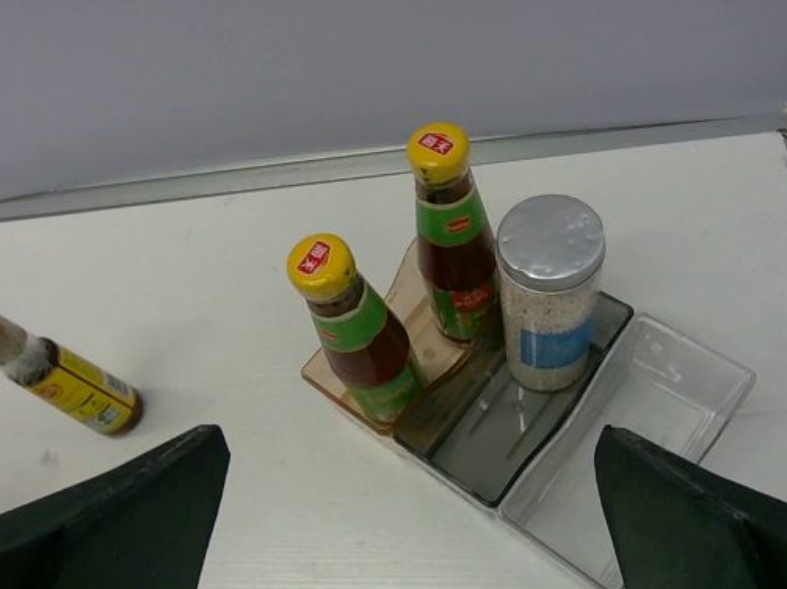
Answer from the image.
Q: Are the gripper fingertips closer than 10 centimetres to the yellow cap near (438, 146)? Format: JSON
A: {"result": false}
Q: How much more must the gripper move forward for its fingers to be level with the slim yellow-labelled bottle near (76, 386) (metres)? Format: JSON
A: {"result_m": 0.182}
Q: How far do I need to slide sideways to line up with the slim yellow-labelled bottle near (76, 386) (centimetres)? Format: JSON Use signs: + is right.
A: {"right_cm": -23.5}
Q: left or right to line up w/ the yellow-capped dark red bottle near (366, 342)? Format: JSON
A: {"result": "left"}
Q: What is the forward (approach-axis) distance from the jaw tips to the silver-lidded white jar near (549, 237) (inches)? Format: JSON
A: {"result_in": 7.0}
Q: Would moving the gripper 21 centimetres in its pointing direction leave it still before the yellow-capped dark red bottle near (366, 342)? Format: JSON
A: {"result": false}
